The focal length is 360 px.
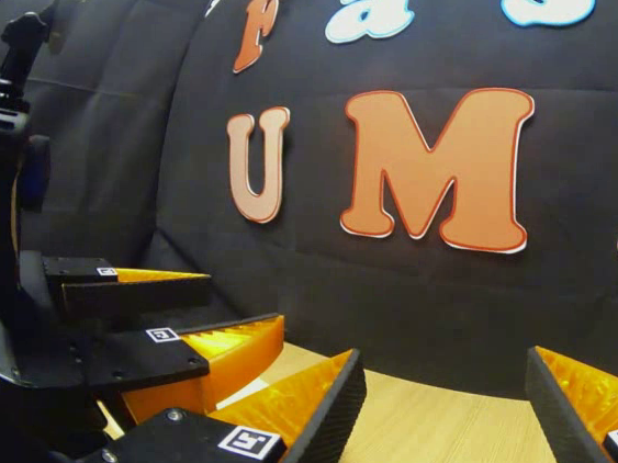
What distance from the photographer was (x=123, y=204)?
103.9 centimetres

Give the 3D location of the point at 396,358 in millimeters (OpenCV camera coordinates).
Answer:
(160, 288, 668)

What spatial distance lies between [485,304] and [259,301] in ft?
1.852

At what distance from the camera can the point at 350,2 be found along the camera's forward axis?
63.5 cm

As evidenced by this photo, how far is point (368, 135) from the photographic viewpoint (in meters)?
0.619

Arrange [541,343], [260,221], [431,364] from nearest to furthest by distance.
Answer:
[541,343] < [431,364] < [260,221]

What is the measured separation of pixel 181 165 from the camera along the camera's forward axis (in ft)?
3.506

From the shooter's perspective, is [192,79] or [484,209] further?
[192,79]

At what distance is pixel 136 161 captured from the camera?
1.056 meters

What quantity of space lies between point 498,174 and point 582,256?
191 millimetres

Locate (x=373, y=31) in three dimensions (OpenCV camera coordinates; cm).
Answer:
(9.3, -43.7, 59.7)

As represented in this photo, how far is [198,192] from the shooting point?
1007 mm

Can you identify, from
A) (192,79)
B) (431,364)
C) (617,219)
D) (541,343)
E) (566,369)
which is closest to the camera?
(566,369)

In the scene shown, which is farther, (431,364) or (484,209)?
(431,364)

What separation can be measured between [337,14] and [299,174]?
0.402m

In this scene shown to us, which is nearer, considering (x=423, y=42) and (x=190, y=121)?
(x=423, y=42)

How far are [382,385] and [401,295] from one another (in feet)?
0.892

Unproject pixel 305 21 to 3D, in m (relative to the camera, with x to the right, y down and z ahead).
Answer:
(-0.051, -0.543, 0.718)

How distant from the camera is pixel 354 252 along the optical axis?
0.686 m

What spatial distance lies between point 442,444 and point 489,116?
2.022 feet

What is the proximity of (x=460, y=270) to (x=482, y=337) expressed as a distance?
144 millimetres

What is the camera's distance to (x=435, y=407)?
2.001 ft

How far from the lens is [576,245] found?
415 mm
